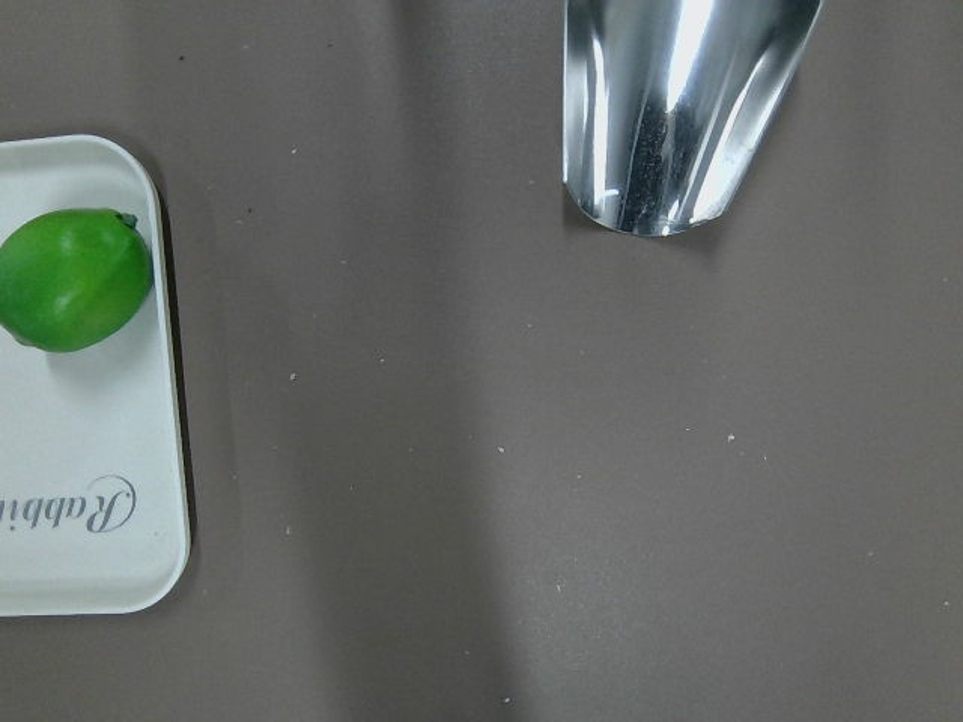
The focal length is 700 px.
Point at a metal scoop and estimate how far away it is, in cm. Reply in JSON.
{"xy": [677, 83], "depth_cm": 28.0}
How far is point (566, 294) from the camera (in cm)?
31.7
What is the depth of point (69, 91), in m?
0.326
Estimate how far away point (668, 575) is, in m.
0.323
